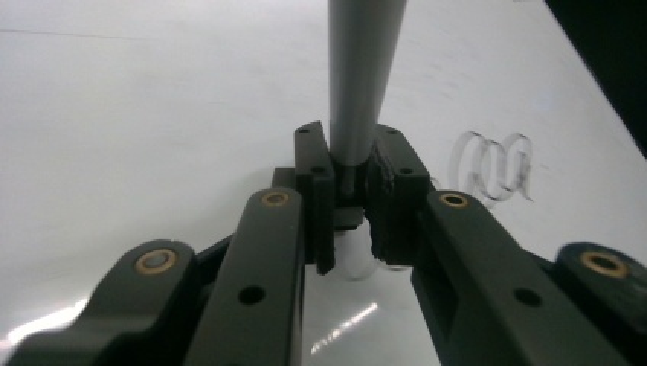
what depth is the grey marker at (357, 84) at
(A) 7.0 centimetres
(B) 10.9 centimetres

(A)

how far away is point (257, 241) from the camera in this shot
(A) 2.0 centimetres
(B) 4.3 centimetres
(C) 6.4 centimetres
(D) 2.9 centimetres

(C)

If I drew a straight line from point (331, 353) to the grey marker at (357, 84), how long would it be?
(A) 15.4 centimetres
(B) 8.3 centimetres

(B)

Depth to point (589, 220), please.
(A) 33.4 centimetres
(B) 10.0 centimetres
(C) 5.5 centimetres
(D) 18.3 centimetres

(D)

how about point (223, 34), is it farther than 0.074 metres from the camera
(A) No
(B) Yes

(B)

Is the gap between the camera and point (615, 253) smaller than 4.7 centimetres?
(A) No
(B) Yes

(A)

